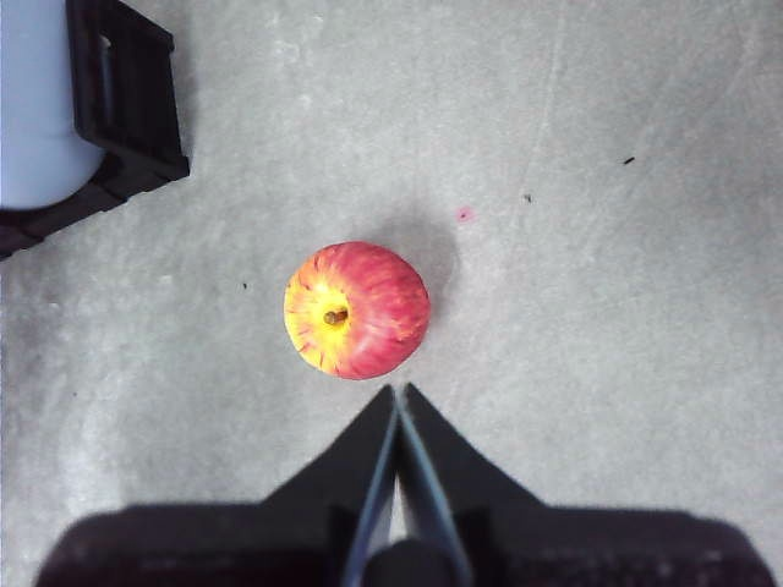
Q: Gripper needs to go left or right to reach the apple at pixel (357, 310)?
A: left
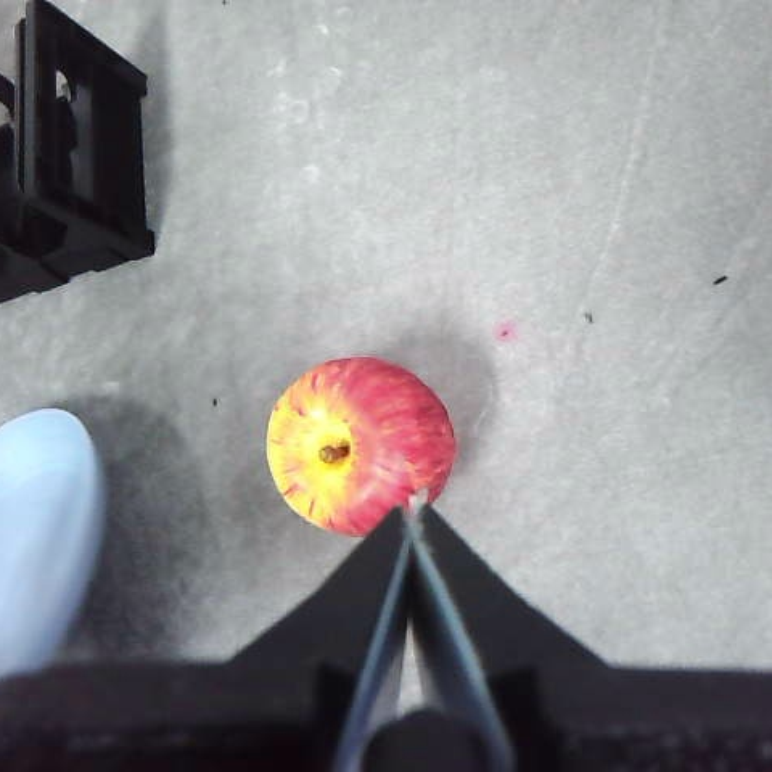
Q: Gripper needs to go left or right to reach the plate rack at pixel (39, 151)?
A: left
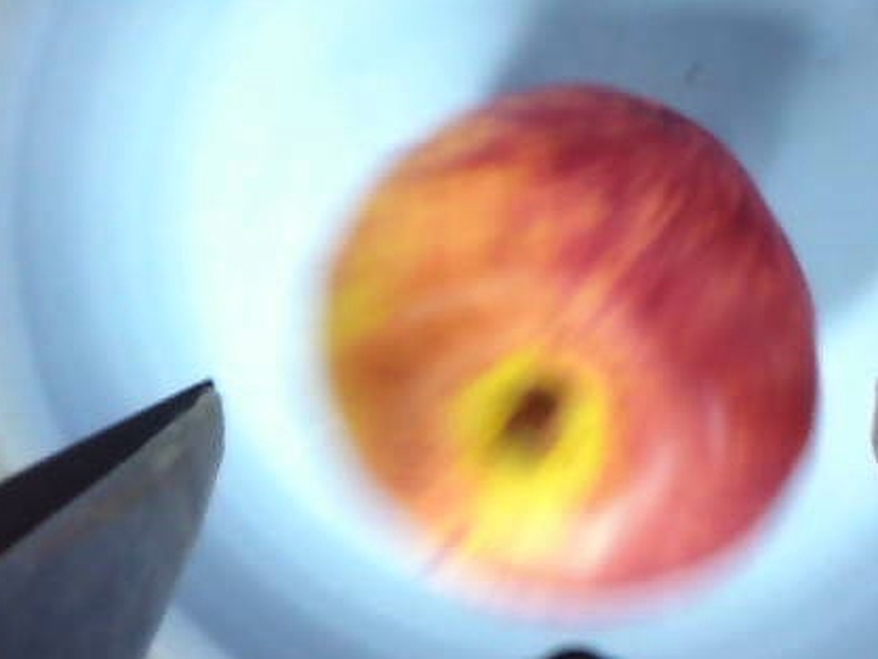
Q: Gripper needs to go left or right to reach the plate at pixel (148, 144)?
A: left
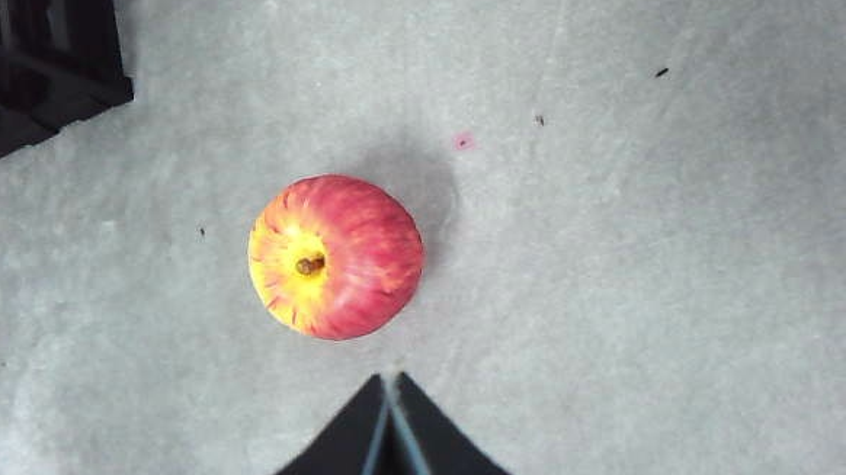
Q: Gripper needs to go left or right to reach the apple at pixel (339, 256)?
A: left
